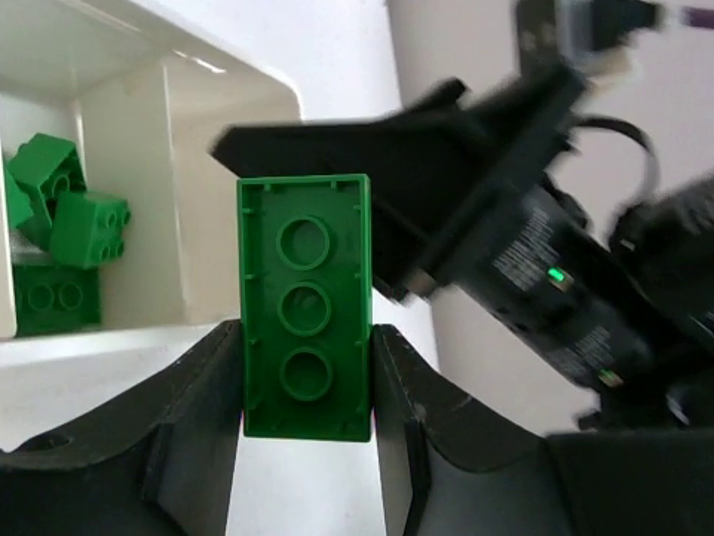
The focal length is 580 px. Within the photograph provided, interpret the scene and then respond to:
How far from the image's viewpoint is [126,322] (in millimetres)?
281

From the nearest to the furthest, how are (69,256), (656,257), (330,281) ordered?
(330,281), (656,257), (69,256)

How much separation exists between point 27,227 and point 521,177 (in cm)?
20.3

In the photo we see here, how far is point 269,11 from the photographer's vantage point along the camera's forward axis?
50.9 centimetres

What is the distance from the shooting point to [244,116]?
34.6cm

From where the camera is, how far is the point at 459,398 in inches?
3.75

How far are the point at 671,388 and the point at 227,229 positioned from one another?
25.1 centimetres

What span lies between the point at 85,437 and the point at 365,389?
0.07 m

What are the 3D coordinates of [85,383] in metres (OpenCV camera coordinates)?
(-0.139, 0.059, 0.290)

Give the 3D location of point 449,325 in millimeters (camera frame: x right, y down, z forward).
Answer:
(130, 82, 828)

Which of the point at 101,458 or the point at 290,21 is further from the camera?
the point at 290,21

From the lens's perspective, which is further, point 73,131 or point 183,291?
point 73,131

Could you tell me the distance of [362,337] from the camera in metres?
0.14

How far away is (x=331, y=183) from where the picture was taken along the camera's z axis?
5.35 inches

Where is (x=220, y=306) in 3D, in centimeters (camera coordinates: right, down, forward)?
(-8.4, 2.4, 35.6)

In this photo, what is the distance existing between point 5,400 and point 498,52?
73.0 centimetres

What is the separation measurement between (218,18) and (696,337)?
0.38 metres

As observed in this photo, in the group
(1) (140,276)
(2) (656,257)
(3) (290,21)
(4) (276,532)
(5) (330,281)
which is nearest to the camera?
(5) (330,281)

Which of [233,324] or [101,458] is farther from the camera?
[233,324]

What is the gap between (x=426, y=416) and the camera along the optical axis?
86 millimetres

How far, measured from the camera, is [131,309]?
0.920 feet

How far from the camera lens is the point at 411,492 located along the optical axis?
0.264 feet

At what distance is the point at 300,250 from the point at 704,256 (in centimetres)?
15.9
